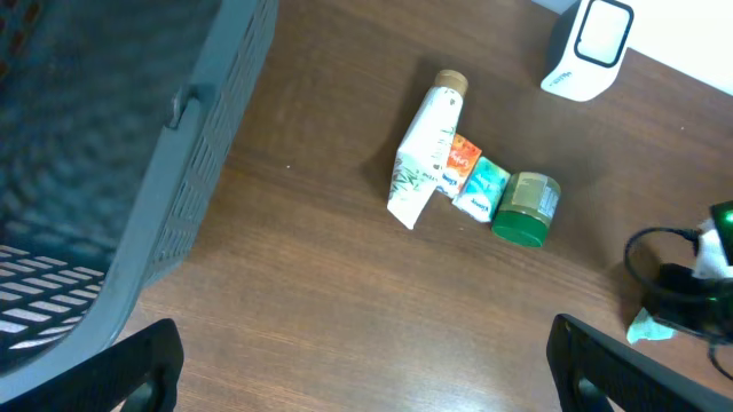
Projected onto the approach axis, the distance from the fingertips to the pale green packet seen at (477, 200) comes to 37.2 cm.
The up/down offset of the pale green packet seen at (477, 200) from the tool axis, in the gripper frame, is 13.6 cm down.
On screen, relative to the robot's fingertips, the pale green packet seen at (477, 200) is higher.
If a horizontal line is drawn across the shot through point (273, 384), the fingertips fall above it.
